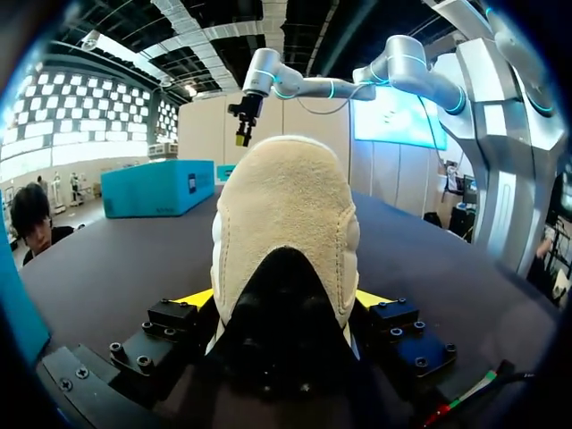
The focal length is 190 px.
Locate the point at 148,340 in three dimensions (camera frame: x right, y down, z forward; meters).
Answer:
(-0.054, 0.049, 0.049)

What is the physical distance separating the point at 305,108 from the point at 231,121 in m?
0.948

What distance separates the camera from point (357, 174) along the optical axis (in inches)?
86.06

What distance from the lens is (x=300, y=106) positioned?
2.005 m

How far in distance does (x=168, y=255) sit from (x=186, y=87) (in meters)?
7.282

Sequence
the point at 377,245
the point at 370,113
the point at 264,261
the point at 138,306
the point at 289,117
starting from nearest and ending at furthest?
the point at 264,261 → the point at 138,306 → the point at 377,245 → the point at 370,113 → the point at 289,117

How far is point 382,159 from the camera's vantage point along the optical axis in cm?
220.9

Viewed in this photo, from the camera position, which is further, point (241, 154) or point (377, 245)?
point (241, 154)

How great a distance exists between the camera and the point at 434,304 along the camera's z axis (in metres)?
0.132

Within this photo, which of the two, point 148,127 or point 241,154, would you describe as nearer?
point 241,154

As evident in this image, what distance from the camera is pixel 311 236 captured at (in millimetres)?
81

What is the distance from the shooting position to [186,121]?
2204mm

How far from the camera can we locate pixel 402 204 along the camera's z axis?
2.393 metres

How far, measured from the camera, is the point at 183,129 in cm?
224.8

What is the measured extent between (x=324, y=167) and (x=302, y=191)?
1.6 cm

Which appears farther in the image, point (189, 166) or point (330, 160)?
point (189, 166)

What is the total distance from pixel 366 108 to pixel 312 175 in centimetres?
215.4

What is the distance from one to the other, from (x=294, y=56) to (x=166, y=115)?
4.627 meters

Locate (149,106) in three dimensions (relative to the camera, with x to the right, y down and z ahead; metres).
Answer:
(-4.484, -3.725, 4.244)

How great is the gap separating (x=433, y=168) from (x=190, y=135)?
3.663 metres

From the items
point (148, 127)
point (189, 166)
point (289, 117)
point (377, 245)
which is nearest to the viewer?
point (377, 245)

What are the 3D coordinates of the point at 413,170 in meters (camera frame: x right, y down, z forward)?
(1.856, -0.700, 2.203)

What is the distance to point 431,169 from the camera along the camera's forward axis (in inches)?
86.06
